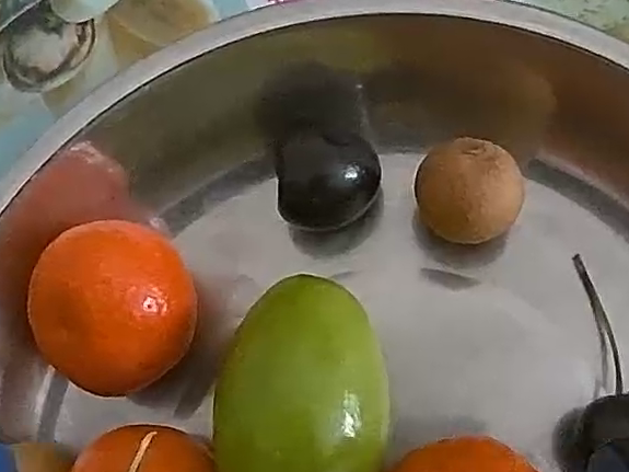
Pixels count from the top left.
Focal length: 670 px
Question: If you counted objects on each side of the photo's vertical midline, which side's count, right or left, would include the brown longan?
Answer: Right

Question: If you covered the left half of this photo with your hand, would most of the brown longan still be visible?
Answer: Yes

